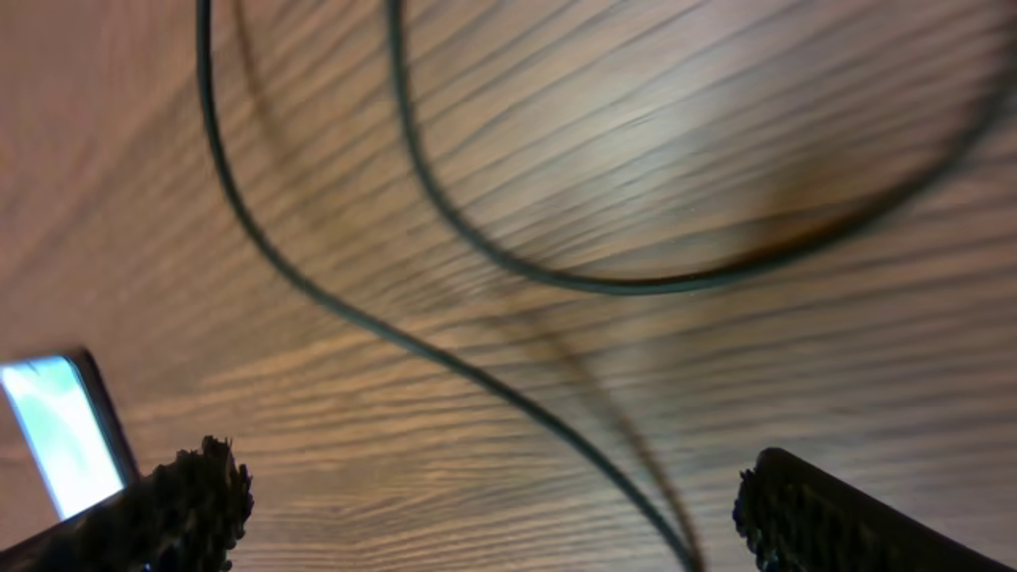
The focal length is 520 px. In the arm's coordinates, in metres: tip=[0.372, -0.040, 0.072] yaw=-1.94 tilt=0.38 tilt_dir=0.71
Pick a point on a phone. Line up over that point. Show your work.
Phone: at (58, 398)
Where the gripper would land: (586, 332)
Gap right in the image ~ -0.278 m
Gap up in the image ~ -0.070 m
Image right, in the arm's axes = (cos(yaw), sin(yaw)) = (cos(-1.94), sin(-1.94)) = (-0.361, -0.933)
Image up, in the arm's axes = (-sin(yaw), cos(yaw)) = (0.933, -0.361)
Move = gap right * image right + gap up * image up = -0.278 * (-0.361, -0.933) + (-0.070) * (0.933, -0.361) = (0.035, 0.285) m
Target = tip + move = (0.372, -0.040) + (0.035, 0.285) = (0.407, 0.245) m
Length of the move = sqrt(0.035**2 + 0.285**2) = 0.287 m
Already lined up (within 0.02 m)? 0.287 >= 0.02, so no
